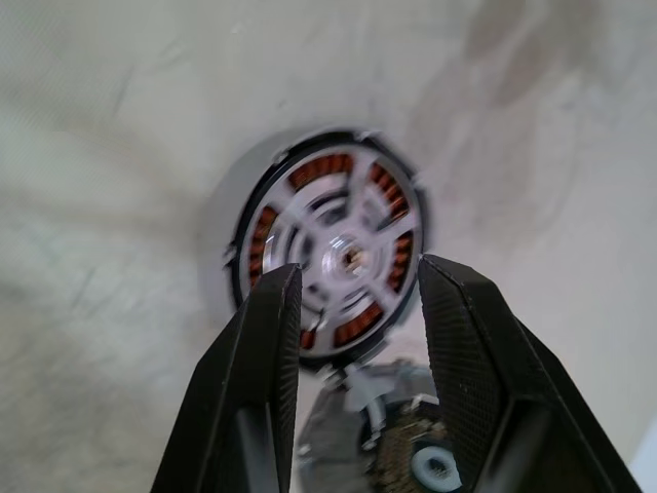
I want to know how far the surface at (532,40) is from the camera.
22.8 centimetres
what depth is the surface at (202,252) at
14.4 centimetres
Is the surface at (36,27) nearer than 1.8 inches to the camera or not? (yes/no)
No
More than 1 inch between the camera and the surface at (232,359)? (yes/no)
Yes
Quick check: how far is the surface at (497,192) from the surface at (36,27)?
22.4 centimetres
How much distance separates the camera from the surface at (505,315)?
7.0 centimetres
